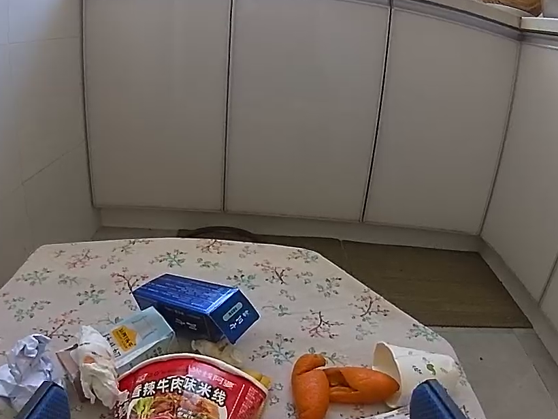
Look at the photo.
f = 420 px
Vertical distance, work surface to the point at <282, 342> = 0.0 in
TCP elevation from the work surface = 8.6 in
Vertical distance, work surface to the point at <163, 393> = 2.0 in
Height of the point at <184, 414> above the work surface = 2.3 in
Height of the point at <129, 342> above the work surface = 1.0 in
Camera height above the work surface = 12.6 in
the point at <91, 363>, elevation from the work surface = 2.0 in
